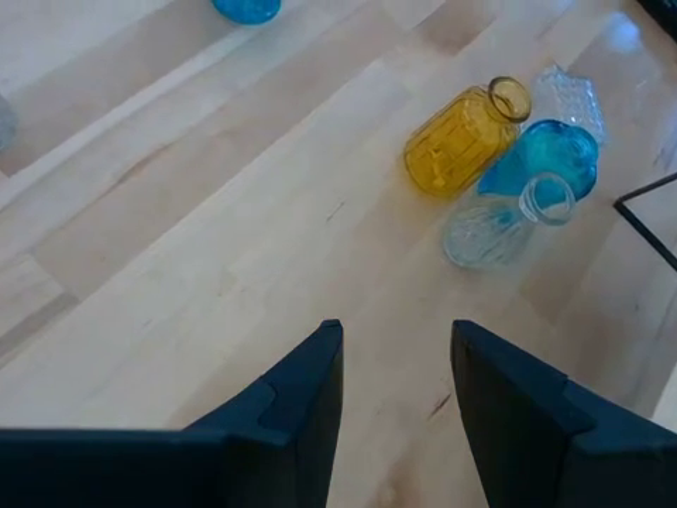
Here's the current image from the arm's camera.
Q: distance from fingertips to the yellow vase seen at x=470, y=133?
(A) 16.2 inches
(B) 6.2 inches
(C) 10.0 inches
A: C
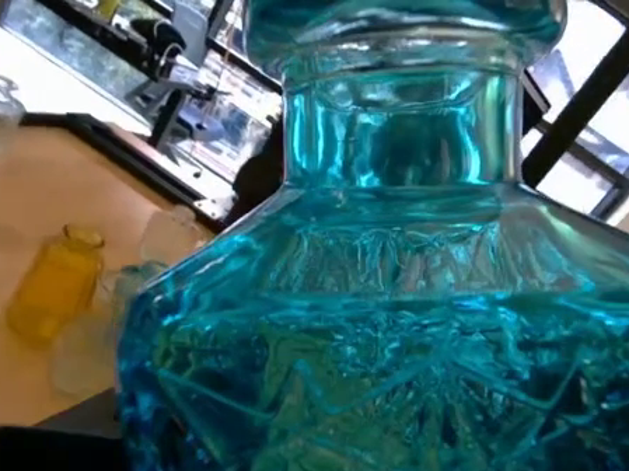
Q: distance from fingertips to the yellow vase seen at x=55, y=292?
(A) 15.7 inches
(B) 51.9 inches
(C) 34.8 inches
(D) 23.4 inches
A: A
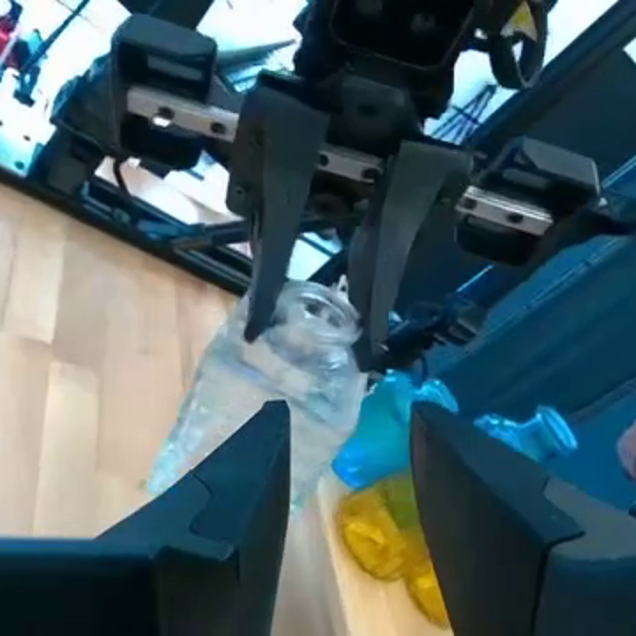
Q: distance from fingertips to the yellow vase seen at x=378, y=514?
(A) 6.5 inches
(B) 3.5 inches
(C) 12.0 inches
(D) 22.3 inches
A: C
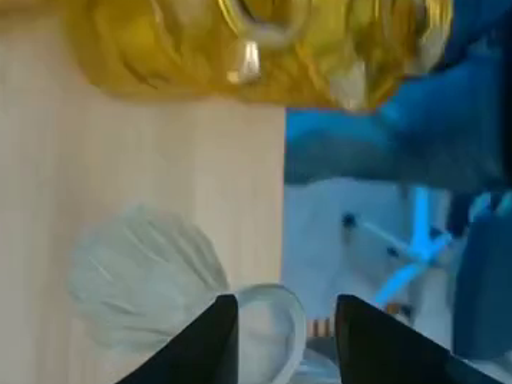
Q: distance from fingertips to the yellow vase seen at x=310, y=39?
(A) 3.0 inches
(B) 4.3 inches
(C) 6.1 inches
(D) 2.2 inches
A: B
